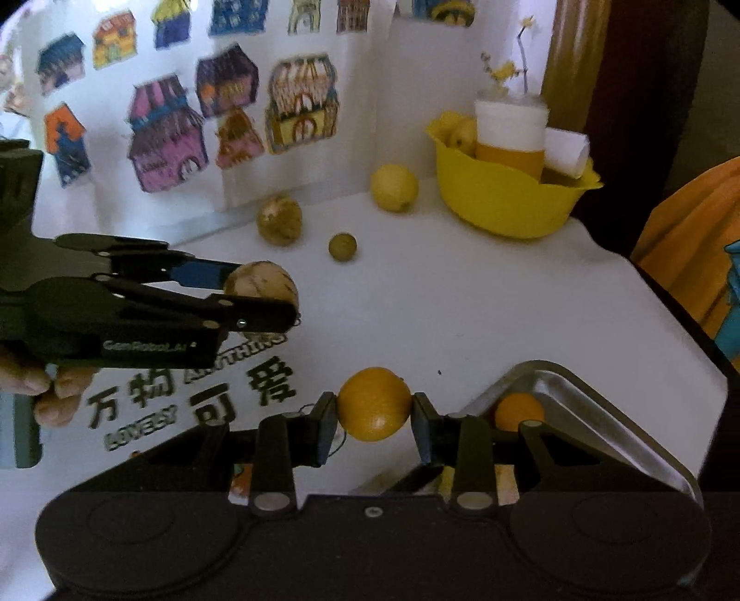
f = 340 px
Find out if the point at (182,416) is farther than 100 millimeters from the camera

yes

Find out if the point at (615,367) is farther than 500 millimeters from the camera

no

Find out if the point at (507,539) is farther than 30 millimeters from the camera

yes

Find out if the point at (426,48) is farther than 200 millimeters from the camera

yes

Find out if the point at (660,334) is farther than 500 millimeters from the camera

no

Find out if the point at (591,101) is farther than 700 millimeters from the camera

no

